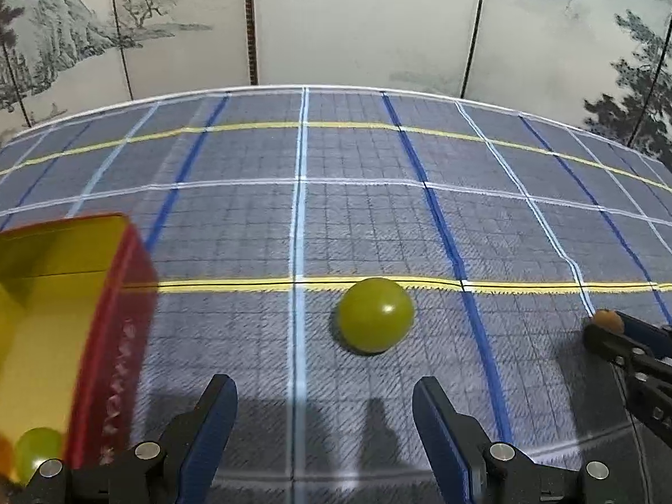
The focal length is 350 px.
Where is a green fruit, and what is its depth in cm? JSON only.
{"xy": [377, 308], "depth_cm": 15.8}
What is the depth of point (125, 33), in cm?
68.9
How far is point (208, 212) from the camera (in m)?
0.246
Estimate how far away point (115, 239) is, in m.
0.183
